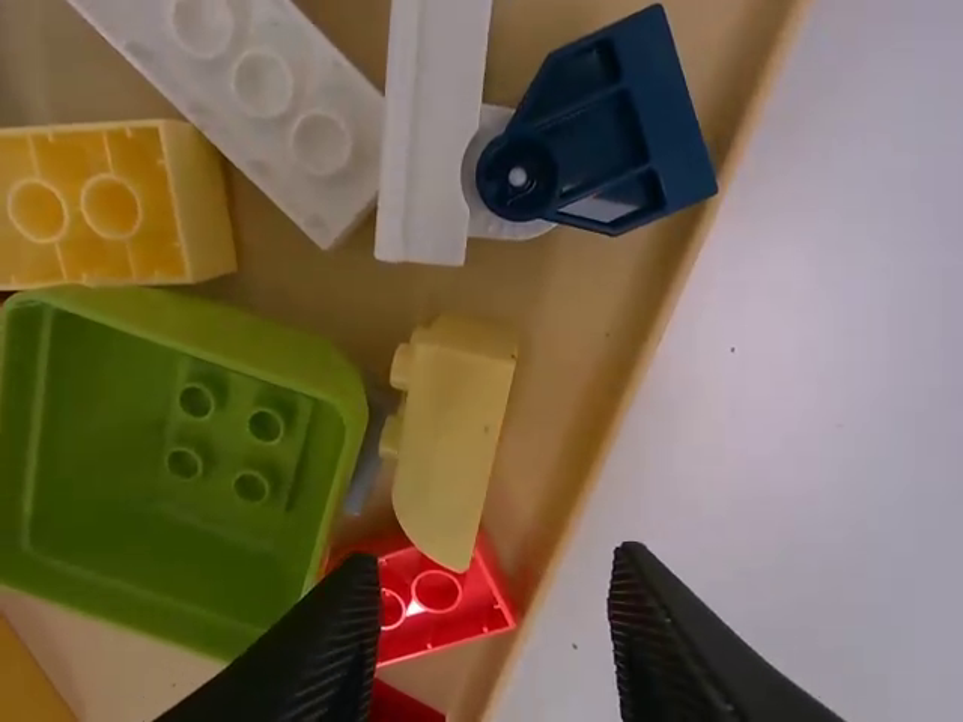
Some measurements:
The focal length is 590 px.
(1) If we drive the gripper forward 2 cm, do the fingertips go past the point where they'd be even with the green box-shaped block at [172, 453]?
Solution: nope
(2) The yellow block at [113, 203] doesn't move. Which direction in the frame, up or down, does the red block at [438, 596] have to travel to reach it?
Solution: up
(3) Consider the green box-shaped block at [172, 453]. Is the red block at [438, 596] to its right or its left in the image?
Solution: right
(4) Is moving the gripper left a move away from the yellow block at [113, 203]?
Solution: nope
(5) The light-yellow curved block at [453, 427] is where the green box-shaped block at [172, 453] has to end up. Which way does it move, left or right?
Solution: right
